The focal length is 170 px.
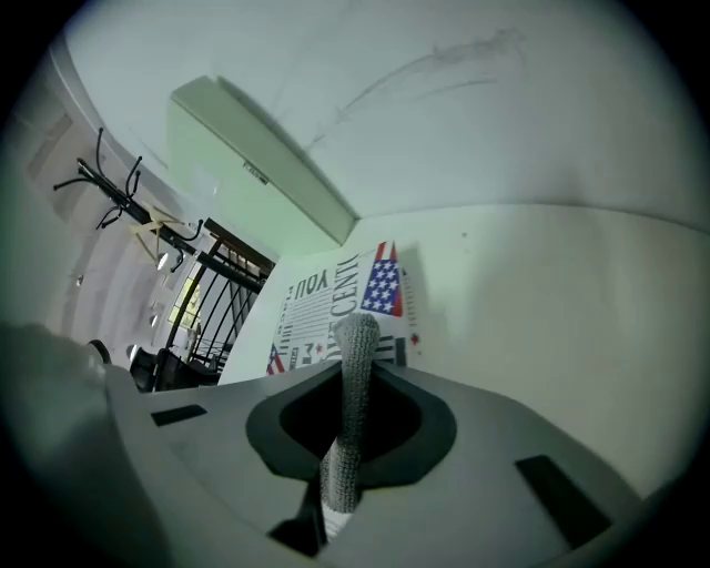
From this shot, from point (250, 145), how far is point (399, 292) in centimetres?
23.4

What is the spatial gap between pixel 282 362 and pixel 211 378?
1.733 m

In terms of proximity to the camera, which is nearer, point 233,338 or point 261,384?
point 261,384

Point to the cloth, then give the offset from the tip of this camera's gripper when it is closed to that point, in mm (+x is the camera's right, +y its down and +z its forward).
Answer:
(353,376), offset (6, 0, -21)

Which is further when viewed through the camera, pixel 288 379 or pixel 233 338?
pixel 233 338

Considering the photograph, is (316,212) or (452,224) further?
(316,212)

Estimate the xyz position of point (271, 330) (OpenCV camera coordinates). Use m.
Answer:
(-0.154, 0.091, 0.282)

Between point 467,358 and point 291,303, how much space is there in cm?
19.9

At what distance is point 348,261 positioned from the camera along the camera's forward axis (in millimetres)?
177

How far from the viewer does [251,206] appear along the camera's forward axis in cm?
23.5

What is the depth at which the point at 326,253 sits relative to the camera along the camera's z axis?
0.291 metres

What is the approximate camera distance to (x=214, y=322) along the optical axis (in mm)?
2639

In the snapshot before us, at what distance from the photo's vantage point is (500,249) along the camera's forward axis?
117mm

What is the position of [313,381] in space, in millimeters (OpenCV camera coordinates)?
(-21, 49, 74)

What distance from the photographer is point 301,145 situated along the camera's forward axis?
0.183 meters

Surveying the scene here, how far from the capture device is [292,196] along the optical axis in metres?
0.199

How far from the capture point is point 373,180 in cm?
19.4

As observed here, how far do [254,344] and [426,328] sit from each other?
32.3cm
